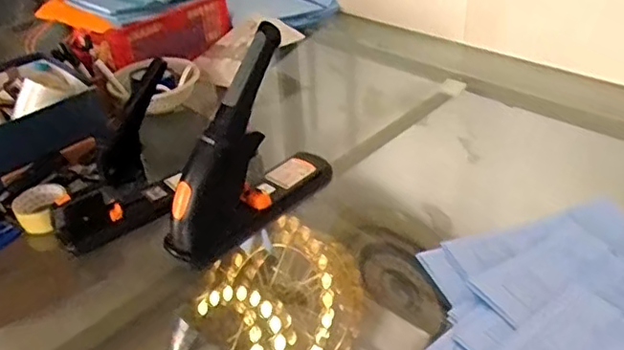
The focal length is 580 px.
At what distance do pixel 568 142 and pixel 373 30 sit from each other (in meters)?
0.652

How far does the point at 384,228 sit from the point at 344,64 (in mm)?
643

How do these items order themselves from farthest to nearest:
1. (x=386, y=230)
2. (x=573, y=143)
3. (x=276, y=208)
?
(x=386, y=230), (x=573, y=143), (x=276, y=208)

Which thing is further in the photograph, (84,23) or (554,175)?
(554,175)

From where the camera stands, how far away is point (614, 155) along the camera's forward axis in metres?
1.639

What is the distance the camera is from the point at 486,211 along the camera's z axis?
6.212ft

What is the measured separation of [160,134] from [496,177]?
1.030 meters

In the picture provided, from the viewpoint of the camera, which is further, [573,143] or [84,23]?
[573,143]

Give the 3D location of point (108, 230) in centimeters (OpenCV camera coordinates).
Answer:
(-35.7, 9.8, 102.6)

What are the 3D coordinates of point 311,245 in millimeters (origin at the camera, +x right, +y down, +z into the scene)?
(-1, 205, 1705)

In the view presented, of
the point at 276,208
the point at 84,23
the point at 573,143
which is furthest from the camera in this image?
the point at 573,143

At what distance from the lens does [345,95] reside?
1.974m

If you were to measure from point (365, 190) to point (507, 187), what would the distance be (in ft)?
1.620

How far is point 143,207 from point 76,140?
0.267 meters

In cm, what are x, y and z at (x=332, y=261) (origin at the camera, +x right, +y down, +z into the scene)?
(6.0, 25.1, 169.2)

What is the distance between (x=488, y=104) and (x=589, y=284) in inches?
37.49

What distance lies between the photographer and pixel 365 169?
1992mm

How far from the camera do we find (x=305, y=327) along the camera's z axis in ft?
5.472

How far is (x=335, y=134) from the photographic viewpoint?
6.781ft

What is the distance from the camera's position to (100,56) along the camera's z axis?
133.6 centimetres

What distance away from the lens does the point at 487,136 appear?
5.664 ft

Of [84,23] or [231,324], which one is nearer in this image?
[84,23]

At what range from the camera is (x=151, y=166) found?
1442 millimetres
